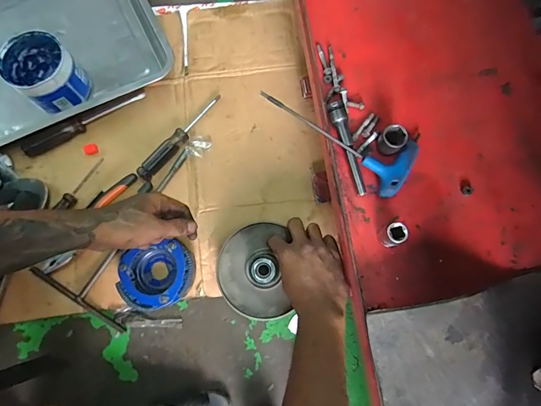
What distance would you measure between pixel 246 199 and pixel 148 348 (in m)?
0.276

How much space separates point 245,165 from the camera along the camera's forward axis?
598 millimetres

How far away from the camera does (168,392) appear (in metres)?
0.526

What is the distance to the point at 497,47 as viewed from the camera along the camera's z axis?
0.475m

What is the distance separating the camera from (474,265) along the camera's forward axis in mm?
420

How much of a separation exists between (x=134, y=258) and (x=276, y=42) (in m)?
0.443

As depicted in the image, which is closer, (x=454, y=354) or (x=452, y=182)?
(x=454, y=354)

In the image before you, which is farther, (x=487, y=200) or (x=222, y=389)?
(x=222, y=389)

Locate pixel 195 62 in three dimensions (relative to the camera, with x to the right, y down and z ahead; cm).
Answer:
(-13.5, -25.2, 63.6)

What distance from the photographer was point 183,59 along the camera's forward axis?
64.4 cm

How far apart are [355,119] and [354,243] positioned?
0.161 metres

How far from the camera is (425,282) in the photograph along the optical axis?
0.417 m

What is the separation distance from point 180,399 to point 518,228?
20.05 inches

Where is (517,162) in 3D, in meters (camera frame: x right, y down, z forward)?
(0.311, -0.052, 0.449)

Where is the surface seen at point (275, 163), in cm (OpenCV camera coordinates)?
(0.8, -6.6, 59.7)

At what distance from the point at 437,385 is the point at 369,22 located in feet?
1.507

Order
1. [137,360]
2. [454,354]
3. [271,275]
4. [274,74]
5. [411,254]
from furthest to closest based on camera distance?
[274,74] → [137,360] → [271,275] → [411,254] → [454,354]

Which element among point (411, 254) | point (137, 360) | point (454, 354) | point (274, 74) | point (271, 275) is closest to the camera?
point (454, 354)

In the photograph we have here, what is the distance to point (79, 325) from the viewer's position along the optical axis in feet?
1.841

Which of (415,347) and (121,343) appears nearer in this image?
(415,347)

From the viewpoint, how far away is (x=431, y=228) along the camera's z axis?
1.416ft

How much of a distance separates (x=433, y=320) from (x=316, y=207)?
25.7cm

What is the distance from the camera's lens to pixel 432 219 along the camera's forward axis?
1.424ft
